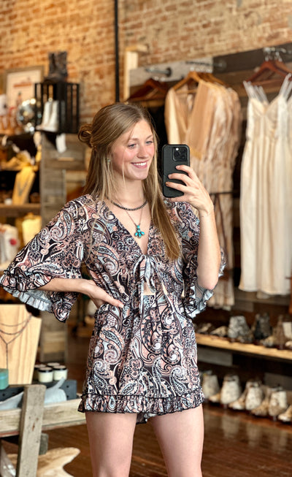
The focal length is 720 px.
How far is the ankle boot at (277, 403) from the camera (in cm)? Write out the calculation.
Edge pixels: (275, 387), (275, 418)
Actual size ≈ 21.4 cm
Size in the image = 418 - 387 = 31 px
Distance = focal length * actual size / size in the image = 720 * 21.4 / 31 = 497.0 cm
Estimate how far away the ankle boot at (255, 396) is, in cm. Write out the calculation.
Edge pixels: (252, 380), (250, 411)
Actual size ≈ 21.7 cm
Size in the image = sqrt((252 - 250)^2 + (411 - 380)^2) = 31 px
Distance = focal length * actual size / size in the image = 720 * 21.7 / 31 = 504.0 cm
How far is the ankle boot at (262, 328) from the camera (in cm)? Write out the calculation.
Edge pixels: (259, 313), (259, 342)
Actual size ≈ 21.0 cm
Size in the image = 342 - 313 = 29 px
Distance = focal length * actual size / size in the image = 720 * 21.0 / 29 = 521.4 cm
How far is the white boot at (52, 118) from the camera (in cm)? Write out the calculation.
Edge pixels: (55, 100), (50, 131)
Actual size ≈ 31.1 cm
Size in the image = sqrt((55 - 50)^2 + (131 - 100)^2) = 31 px
Distance = focal length * actual size / size in the image = 720 * 31.1 / 31 = 722.3 cm
